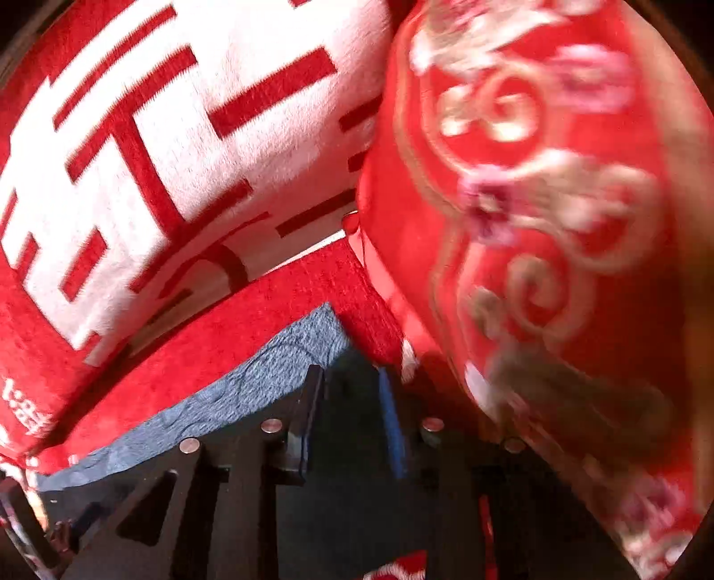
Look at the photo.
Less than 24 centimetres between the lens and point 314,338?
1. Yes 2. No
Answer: 1.
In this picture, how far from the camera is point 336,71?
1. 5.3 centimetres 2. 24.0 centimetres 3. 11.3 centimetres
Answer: 3.
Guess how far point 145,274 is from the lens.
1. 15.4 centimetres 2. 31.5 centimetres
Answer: 1.
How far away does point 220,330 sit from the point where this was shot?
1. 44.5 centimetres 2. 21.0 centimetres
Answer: 2.
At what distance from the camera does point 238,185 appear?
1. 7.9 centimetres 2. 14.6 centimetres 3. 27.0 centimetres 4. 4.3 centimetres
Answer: 2.
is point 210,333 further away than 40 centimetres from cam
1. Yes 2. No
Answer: 2.
